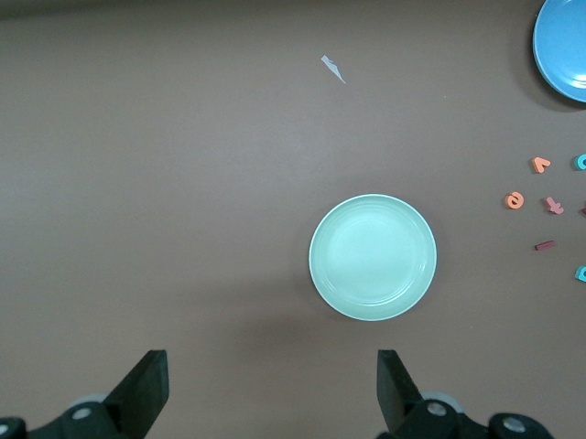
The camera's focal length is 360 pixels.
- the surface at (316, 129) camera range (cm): 56
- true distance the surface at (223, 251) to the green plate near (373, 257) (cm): 24
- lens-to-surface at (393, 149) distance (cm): 56
